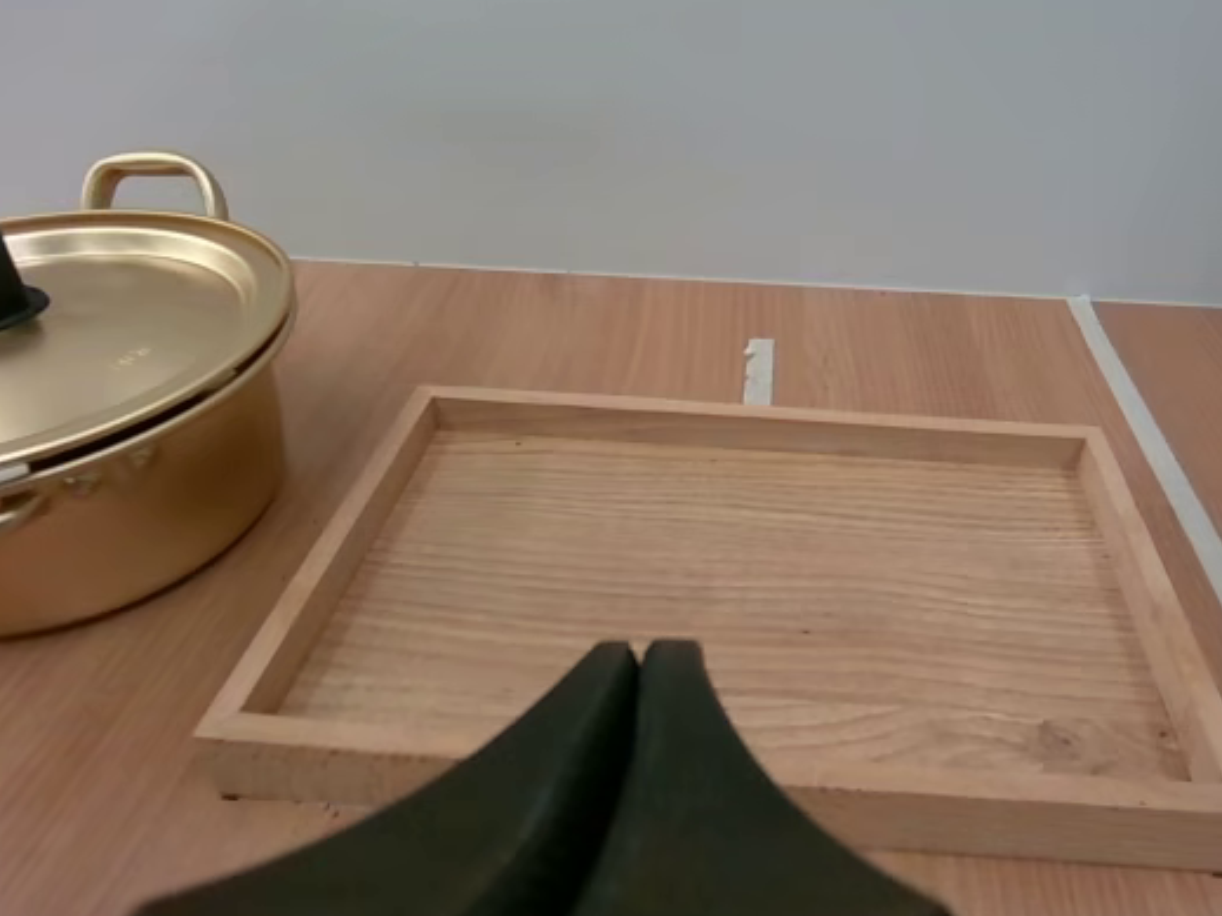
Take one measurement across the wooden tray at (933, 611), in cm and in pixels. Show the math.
Actual size ≈ 26.2 cm
Edge pixels: (288, 591), (1200, 652)
Apparent size = √((1200 - 288)² + (652 - 591)²) = 914 px
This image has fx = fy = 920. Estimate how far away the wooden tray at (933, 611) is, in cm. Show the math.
Depth = focal length · actual size / apparent size = 920 · 26.2 / 914 = 26.4 cm
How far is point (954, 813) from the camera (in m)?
0.22
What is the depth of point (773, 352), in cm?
42.7
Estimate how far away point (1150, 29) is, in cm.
39.9
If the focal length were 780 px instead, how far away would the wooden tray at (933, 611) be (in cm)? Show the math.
Depth = focal length · actual size / apparent size = 780 · 26.2 / 914 = 22.4 cm
